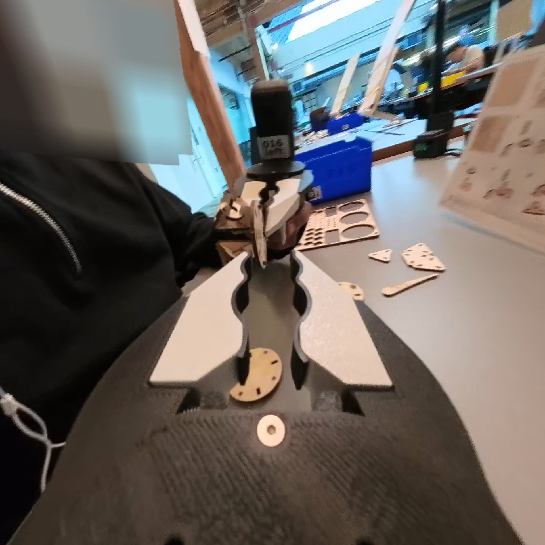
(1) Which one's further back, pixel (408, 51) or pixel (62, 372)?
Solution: pixel (408, 51)
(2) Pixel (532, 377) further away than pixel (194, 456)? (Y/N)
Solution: Y
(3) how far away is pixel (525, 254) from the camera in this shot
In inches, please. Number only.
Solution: 9.2
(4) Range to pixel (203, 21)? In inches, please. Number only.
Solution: 176.8
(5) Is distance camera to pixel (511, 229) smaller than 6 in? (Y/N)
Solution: N
